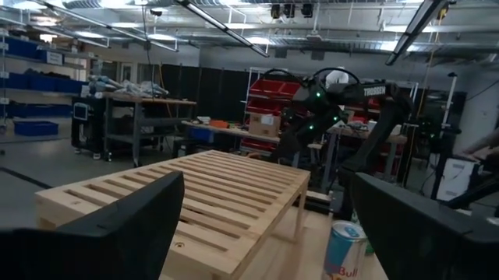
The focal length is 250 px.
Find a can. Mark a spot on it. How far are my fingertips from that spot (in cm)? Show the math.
Where the fingertips would meet: at (274, 186), depth: about 11.0 cm
Can: at (345, 253), depth: about 36.3 cm
Forward = object depth - fingertip depth = 36.3 - 11.0 = 25.3 cm
Right of the fingertips: about 12.7 cm
Down from the fingertips: about 14.2 cm
Distance = sqrt(forward^2 + right^2 + down^2) = sqrt(25.3^2 + 12.7^2 + 14.2^2) = 31.7 cm
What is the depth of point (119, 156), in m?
4.06
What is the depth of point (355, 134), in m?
2.62
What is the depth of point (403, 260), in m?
0.08
